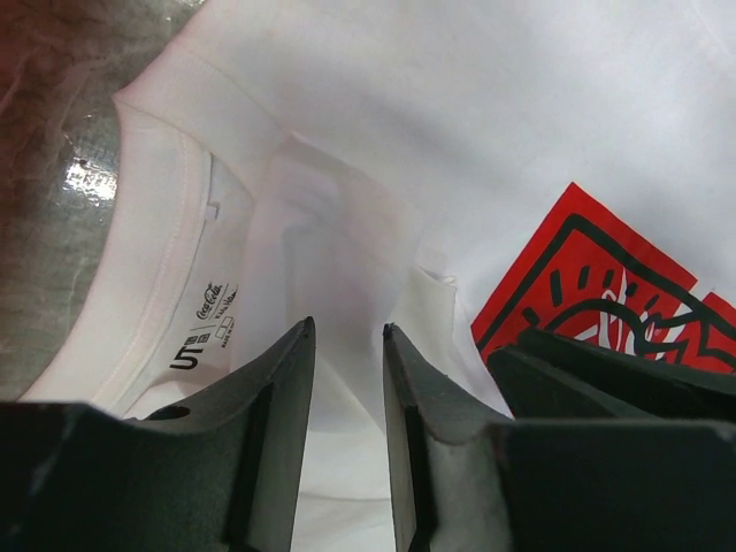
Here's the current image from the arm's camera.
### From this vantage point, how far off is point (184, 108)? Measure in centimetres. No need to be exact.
It's about 14 cm away.

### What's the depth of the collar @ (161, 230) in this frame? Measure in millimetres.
It's 162 mm away.

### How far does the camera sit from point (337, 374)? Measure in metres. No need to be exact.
0.21 m, roughly.

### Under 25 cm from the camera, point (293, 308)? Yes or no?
yes

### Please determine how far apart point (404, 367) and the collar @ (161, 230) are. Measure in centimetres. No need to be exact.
My estimate is 11 cm.

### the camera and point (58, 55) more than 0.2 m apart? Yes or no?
no

